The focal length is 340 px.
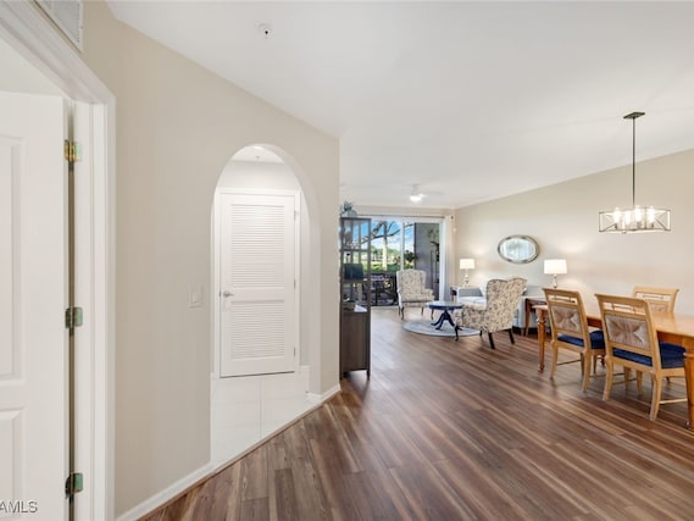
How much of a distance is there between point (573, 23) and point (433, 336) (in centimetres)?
474

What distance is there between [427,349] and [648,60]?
153 inches

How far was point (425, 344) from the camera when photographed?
5283 mm

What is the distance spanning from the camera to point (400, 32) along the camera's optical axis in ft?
6.08

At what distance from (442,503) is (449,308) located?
4.16m

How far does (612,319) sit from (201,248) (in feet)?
11.5

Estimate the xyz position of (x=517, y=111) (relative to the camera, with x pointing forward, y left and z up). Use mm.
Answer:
(3078, -1540, 1344)

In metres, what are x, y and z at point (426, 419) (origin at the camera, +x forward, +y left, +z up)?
(2.82, -0.66, -1.32)

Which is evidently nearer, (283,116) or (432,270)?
(283,116)

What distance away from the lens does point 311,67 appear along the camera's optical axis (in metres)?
2.12

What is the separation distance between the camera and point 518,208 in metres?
6.73

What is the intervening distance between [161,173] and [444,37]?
1784mm

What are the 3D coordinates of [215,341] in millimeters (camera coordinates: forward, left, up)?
(3651, 1432, -873)

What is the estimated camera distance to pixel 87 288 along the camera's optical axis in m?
1.49

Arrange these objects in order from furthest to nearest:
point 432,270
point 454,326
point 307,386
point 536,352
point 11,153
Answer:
point 432,270
point 454,326
point 536,352
point 307,386
point 11,153

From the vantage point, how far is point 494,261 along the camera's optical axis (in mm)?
7305

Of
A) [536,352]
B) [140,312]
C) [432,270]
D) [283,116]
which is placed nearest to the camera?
[140,312]

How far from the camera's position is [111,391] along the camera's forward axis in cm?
155

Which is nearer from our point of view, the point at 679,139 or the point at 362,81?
the point at 362,81

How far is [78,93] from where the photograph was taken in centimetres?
143

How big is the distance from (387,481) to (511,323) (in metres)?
4.03

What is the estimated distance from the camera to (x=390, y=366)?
4.19m
